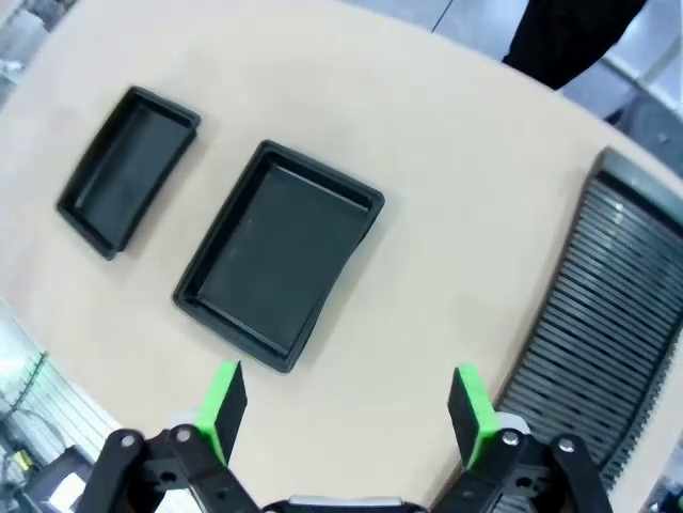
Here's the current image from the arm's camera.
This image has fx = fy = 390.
The distance from the camera to the point at [430, 174] comes out to 0.373 m.
Looking through the camera, the point at [128, 316] is about 0.388 m away.
The point at [283, 154] is at a depth of 0.363 m.
In the comparison between the point at [669, 205] and the point at [44, 355], the closer to the camera is the point at [669, 205].
The point at [426, 338] lies at roughly 0.352 m from the camera.
The point at [165, 419] has a depth from the camera of 0.367 m.
